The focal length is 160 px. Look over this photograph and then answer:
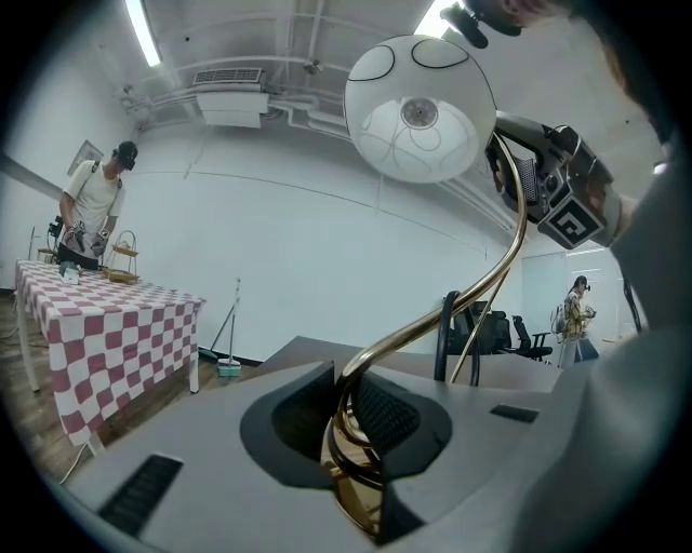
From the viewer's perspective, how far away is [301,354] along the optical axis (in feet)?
1.61

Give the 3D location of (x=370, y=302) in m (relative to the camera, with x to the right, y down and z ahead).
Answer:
(0.296, 0.325, 1.906)

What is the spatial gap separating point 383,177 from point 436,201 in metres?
0.99

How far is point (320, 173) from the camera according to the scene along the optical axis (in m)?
1.84

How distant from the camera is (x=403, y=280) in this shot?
204.3 cm

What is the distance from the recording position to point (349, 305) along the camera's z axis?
184.1cm

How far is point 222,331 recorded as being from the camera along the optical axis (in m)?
1.44

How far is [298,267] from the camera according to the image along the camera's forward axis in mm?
1718

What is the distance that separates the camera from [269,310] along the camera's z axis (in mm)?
1613

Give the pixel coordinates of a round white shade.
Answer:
[416, 109]

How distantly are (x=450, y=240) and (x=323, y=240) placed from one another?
200.8 centimetres

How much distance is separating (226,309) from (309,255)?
1.08m

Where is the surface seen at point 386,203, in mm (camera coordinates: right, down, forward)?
(554, -975, 2054)

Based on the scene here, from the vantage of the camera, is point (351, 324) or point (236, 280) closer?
point (236, 280)

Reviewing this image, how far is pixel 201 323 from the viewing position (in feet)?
4.58

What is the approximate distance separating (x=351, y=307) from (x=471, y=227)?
2.72 metres

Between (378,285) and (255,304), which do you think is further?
(378,285)

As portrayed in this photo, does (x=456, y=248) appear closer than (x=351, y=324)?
No
